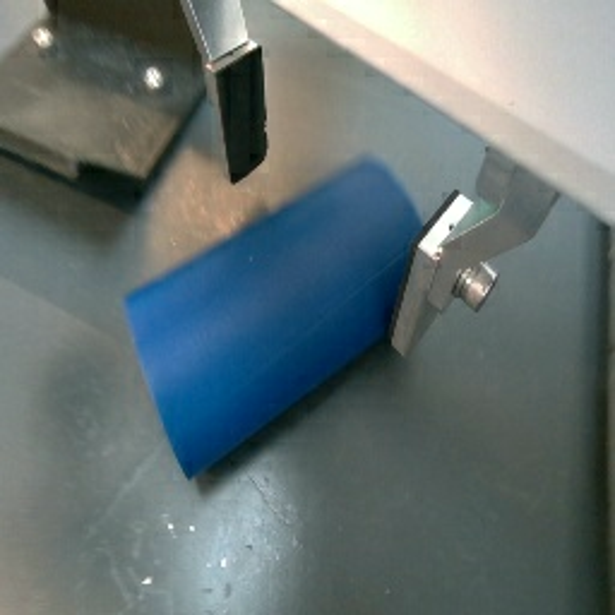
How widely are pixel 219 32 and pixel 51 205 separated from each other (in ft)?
0.35

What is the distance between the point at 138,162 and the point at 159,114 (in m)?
0.03

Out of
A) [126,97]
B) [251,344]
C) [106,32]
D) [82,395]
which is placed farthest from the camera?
[106,32]

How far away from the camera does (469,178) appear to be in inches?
7.39

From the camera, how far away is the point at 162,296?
118 millimetres

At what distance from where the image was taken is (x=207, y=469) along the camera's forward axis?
13.2 centimetres

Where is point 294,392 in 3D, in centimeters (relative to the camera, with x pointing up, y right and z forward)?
(-2.1, -0.2, 12.5)

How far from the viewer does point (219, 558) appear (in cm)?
12.1

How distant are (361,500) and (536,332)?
91 millimetres

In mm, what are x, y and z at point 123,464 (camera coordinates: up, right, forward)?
(-42, -63, 132)

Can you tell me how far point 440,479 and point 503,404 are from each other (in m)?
0.03

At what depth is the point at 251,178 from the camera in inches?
7.37

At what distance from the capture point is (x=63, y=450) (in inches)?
5.27

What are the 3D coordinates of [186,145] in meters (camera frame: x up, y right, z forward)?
(0.064, -0.060, 0.196)

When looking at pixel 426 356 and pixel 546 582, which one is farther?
pixel 426 356

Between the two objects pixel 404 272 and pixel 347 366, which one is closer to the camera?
pixel 404 272

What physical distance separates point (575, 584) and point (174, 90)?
0.24 meters

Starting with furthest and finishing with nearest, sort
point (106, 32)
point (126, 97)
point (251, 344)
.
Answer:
point (106, 32), point (126, 97), point (251, 344)

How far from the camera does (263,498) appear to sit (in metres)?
0.13

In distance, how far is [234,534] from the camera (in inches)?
4.87

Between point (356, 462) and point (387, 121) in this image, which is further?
point (387, 121)

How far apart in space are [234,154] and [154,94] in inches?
2.92

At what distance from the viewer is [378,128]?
203mm
